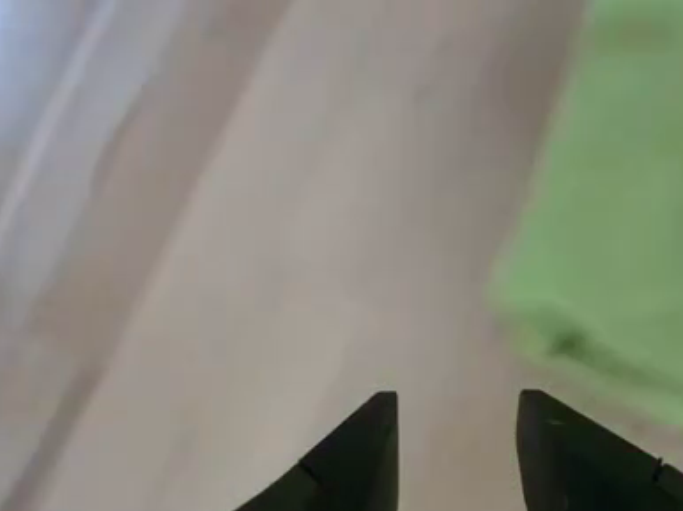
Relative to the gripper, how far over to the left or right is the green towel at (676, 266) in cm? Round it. right: 9 cm
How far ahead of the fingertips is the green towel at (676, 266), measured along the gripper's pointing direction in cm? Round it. 10 cm
